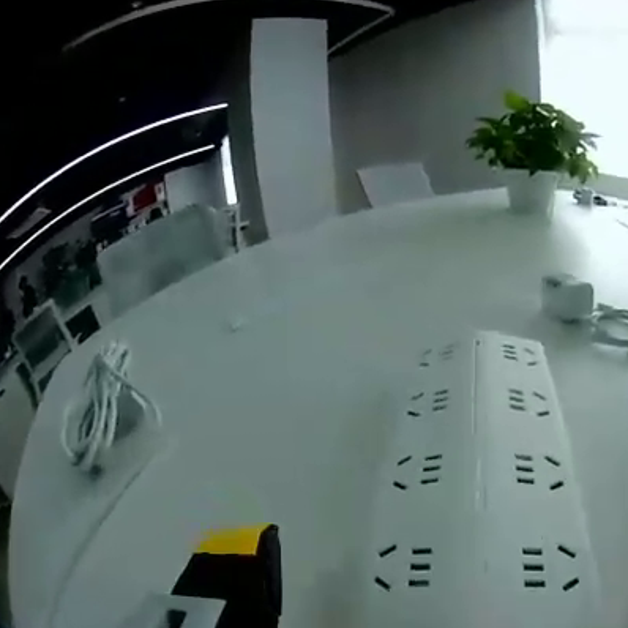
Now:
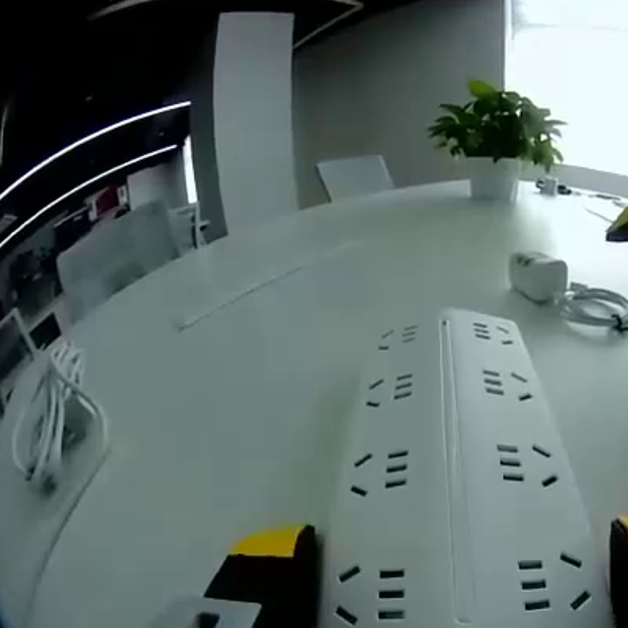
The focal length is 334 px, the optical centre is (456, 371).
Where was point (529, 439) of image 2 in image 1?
[543, 450]
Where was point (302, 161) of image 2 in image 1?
[342, 166]
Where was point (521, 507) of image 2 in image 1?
[530, 505]
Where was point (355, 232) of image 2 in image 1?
[396, 244]
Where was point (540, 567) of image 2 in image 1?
[540, 554]
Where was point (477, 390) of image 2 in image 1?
[502, 406]
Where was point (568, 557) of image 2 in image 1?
[565, 548]
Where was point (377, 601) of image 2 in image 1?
[409, 573]
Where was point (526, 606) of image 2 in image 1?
[525, 584]
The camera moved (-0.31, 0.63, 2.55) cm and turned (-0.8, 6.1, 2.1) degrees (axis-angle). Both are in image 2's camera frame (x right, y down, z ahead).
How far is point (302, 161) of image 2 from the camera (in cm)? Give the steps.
In image 1: (342, 166)
Lens distortion: too large to triangulate
Estimated depth ≈ 230.9 cm
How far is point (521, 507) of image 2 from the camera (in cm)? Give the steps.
In image 1: (530, 505)
Lens distortion: too large to triangulate
Estimated depth ≈ 10.2 cm
